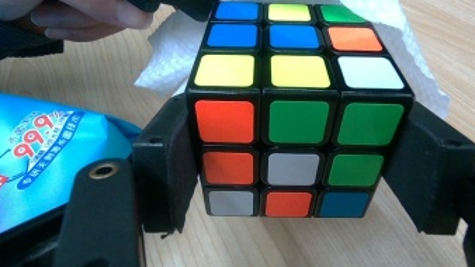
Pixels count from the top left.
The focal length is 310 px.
the scrambled puzzle cube - width - 5.5 cm
the white wet wipe z distance from camera - 9.6 cm
